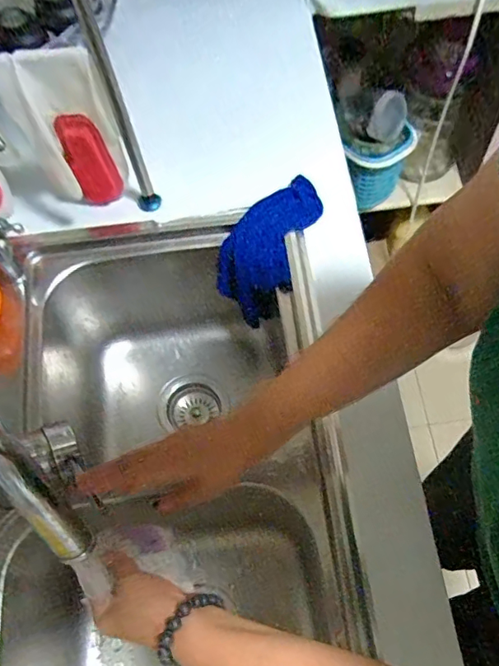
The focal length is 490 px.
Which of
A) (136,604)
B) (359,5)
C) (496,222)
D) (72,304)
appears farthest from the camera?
(359,5)

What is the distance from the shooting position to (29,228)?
0.73m

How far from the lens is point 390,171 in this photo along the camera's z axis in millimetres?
1229

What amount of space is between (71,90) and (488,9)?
774 mm

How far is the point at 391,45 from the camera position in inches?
46.27

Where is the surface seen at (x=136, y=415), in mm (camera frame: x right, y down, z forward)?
(-177, 141, 785)

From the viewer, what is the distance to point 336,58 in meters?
1.20

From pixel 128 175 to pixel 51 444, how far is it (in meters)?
0.38

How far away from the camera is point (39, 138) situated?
622mm

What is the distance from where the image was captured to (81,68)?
60.4 centimetres

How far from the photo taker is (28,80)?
23.70 inches

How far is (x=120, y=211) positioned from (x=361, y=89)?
72.7 cm

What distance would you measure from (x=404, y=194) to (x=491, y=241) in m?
0.98

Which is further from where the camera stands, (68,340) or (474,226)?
(68,340)

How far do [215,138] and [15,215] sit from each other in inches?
22.61

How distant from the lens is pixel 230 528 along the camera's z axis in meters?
0.65

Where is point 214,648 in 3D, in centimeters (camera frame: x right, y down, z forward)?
(-2.6, 22.2, 30.1)

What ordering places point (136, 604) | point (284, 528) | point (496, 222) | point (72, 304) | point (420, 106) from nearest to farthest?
point (136, 604), point (496, 222), point (284, 528), point (72, 304), point (420, 106)

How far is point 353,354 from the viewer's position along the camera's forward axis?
17.40 inches

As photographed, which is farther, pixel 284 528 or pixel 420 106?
pixel 420 106

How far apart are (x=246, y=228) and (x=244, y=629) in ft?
1.71

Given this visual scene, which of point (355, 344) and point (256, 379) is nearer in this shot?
point (355, 344)

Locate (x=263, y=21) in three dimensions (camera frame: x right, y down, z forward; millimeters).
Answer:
(33, -501, 1039)
